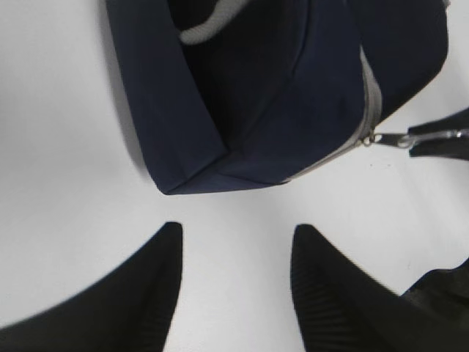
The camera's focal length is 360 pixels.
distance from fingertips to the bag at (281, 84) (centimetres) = 9.9
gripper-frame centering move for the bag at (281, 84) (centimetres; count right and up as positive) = [2.1, 4.4]
